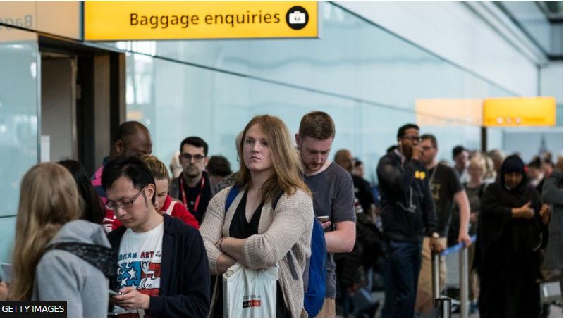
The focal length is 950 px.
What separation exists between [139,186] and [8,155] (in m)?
3.22

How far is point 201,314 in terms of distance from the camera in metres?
3.80

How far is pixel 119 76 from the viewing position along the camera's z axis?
27.4 ft

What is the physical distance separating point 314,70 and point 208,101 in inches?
113

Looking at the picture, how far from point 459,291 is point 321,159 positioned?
703 cm

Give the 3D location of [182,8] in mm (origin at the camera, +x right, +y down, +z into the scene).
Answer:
(-709, -1085, 6828)

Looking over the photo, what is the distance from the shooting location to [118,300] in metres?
3.54

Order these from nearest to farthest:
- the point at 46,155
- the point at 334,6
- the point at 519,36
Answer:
1. the point at 46,155
2. the point at 334,6
3. the point at 519,36

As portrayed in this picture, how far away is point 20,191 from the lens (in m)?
3.04

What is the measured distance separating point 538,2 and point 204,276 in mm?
25867

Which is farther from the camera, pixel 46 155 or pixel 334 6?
pixel 334 6

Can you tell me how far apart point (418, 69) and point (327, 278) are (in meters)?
12.4

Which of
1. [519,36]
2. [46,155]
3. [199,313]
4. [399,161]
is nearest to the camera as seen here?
[199,313]

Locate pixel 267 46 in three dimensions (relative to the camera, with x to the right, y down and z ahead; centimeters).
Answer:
(-16, -129, 1088)

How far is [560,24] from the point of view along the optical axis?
3603cm

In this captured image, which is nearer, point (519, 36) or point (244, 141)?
point (244, 141)

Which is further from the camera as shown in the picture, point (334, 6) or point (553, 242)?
point (334, 6)

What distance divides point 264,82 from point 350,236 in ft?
19.4

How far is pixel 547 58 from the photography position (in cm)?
3853

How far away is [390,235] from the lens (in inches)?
344

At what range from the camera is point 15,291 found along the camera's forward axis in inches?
119

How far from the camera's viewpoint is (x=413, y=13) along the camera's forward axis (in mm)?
16375

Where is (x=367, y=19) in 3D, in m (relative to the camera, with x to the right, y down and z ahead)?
(1.23, -2.02, 13.75)
